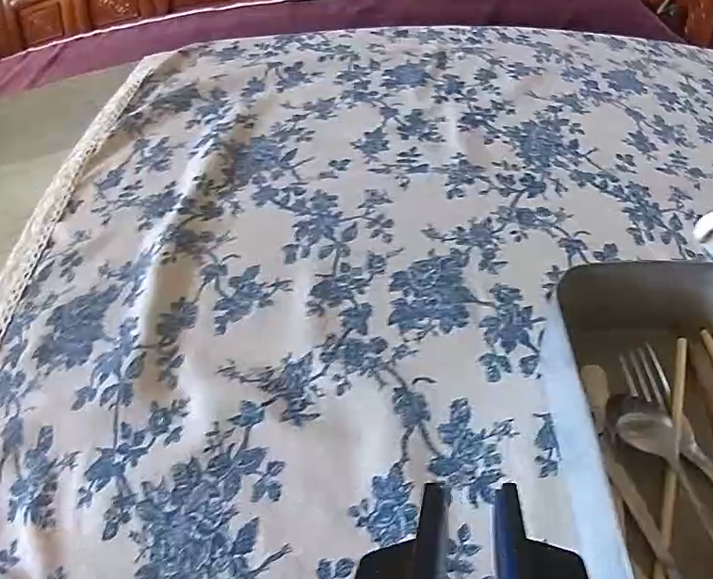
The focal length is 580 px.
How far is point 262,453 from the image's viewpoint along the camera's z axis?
275mm

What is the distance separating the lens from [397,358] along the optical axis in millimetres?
308

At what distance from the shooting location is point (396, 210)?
0.40m

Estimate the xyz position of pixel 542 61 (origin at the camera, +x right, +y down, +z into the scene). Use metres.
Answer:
(0.193, -0.256, 0.580)

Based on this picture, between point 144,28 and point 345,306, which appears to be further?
point 144,28

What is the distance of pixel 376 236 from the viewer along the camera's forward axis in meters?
0.38

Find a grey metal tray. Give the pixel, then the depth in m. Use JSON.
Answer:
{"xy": [662, 283], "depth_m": 0.278}

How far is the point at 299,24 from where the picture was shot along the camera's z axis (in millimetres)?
1037

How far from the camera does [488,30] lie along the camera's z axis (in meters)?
0.65

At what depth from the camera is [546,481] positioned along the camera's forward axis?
247 millimetres

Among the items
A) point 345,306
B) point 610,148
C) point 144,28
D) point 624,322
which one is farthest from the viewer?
point 144,28

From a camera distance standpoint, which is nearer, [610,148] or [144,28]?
[610,148]

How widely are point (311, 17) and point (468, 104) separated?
692 millimetres

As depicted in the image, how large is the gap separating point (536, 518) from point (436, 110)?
0.37 m

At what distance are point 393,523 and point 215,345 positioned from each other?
0.484 ft

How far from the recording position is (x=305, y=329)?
1.074 ft

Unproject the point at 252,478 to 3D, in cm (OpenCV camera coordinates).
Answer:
(-5.2, 8.9, 26.6)

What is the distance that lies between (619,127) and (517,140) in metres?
0.11
